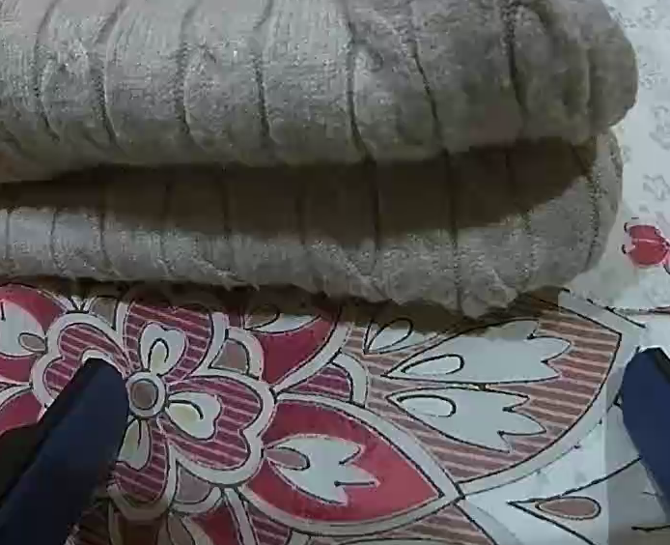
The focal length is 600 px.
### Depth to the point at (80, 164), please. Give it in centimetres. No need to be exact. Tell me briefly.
Estimated at 11 centimeters.

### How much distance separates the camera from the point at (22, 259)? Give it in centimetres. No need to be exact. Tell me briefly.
It's about 12 centimeters away.

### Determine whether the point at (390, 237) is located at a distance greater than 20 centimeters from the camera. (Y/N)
N

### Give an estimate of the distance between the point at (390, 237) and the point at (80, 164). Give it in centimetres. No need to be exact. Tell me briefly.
Looks like 6 centimeters.

